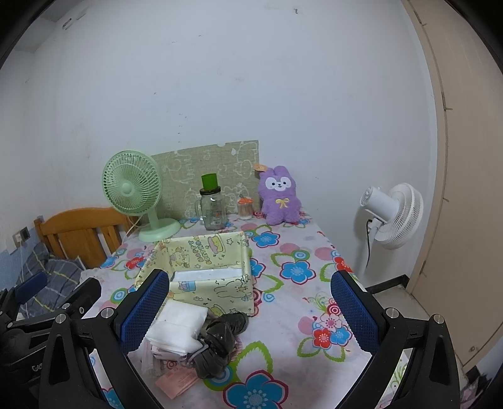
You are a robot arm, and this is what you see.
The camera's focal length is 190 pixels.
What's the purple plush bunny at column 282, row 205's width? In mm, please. roughly 118mm
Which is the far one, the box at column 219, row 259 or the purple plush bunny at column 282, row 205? The purple plush bunny, it's more distant.
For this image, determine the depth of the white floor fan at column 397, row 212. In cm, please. The camera is 59.6cm from the white floor fan at column 397, row 212.
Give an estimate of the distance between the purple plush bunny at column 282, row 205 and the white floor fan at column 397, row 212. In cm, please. It's about 47.0cm.
